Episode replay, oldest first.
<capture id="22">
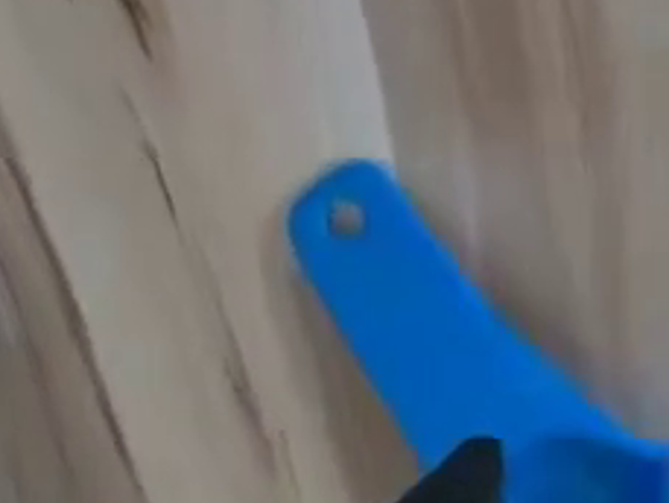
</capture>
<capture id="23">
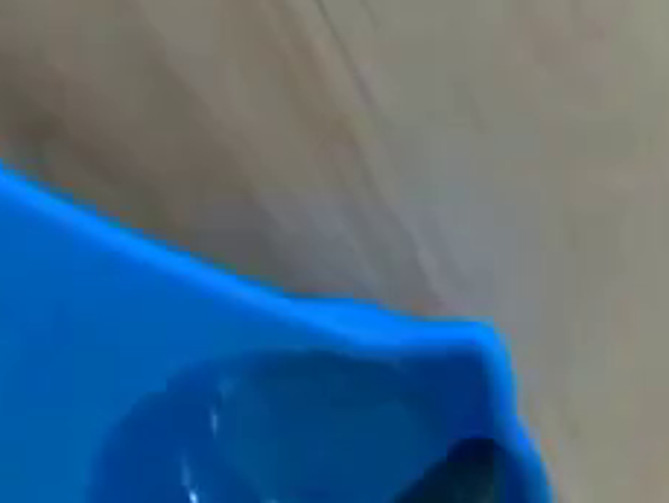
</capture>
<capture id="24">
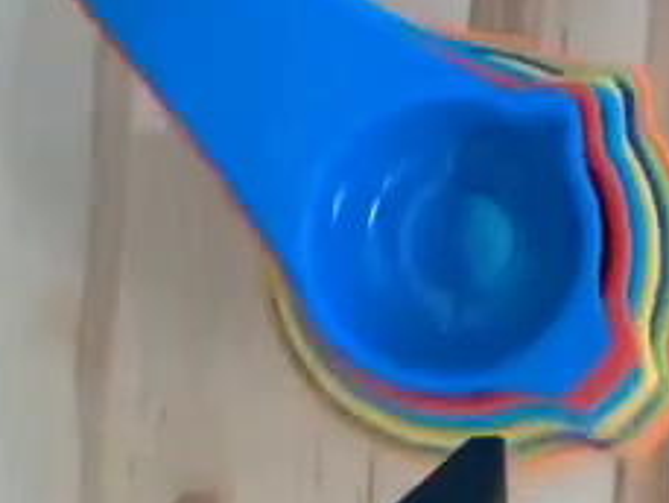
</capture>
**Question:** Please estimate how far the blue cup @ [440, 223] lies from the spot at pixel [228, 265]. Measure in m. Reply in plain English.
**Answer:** ~0.088 m

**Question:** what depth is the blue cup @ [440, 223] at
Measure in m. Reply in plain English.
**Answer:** About 0.182 m.

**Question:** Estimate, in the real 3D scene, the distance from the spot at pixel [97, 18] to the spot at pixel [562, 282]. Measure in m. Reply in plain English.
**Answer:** That's roughly 0.103 m.

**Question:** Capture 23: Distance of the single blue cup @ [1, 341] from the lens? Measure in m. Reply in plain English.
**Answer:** The camera is 0.104 m from the single blue cup @ [1, 341].

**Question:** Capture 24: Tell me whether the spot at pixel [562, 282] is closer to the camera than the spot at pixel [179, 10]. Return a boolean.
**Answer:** True

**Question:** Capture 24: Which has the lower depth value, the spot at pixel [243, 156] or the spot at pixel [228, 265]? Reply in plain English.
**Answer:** I'd say the spot at pixel [243, 156].

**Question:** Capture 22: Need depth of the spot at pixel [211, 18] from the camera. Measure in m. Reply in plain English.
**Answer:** The spot at pixel [211, 18] sits about 0.230 m away.

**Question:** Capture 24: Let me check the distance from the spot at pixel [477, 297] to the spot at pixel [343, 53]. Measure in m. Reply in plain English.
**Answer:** I'd say 0.051 m.

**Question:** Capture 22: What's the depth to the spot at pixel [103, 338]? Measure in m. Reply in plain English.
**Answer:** Somewhere near 0.260 m.

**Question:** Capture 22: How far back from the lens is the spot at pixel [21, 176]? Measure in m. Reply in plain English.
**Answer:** 0.251 m or so.

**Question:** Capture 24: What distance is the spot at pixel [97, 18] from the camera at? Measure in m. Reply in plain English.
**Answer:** The spot at pixel [97, 18] sits about 0.197 m away.

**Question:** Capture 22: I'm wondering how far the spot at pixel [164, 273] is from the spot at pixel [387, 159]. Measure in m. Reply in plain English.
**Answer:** It's about 0.065 m.

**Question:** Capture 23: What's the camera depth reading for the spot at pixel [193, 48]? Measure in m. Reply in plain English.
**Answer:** The spot at pixel [193, 48] sits about 0.109 m away.

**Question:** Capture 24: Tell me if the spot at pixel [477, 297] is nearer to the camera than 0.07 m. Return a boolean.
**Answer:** False

